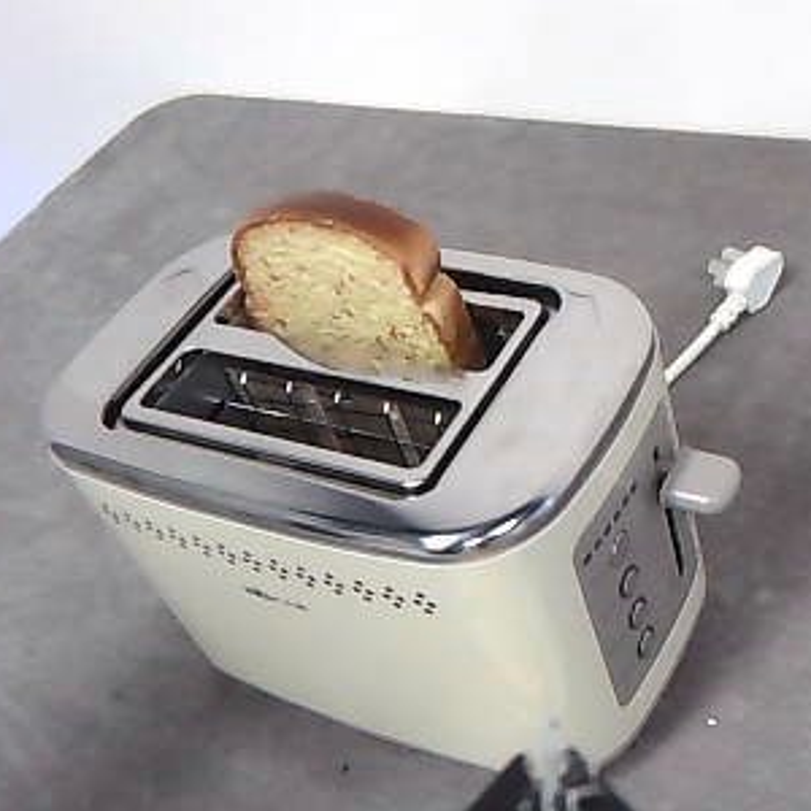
Operator: What gripper opening do I need for the bread?
Options: 22.1cm | 12.2cm | 40.0cm | 6.7cm
Robot: 6.7cm
